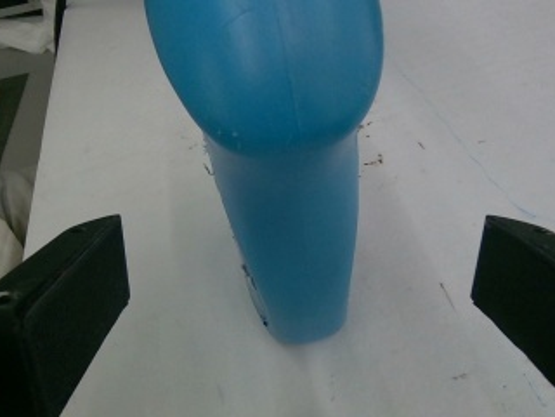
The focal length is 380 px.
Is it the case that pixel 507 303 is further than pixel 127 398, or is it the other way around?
pixel 127 398

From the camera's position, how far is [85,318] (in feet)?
0.24

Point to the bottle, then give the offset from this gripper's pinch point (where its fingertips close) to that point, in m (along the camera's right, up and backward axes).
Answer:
[288, 174], offset (-0.002, 0.014, 0.026)

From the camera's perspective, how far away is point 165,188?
262 millimetres

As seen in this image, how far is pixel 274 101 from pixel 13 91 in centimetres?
185.7

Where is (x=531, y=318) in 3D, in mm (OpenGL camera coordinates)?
(53, -23, -81)

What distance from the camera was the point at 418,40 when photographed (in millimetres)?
330

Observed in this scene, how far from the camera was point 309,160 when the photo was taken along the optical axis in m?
0.08

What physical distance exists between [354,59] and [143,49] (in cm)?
35.8

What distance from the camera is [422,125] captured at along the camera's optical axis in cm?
27.1

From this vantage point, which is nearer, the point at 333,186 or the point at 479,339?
the point at 333,186

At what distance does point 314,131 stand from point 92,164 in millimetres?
258

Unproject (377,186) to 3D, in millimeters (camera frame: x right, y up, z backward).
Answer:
(64, 14, -244)

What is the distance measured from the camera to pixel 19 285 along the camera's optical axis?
0.06 m

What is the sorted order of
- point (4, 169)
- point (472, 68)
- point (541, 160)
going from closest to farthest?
point (541, 160)
point (472, 68)
point (4, 169)

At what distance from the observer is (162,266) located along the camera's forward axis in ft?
0.74

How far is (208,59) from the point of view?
0.236ft

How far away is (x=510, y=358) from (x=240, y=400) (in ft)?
0.42
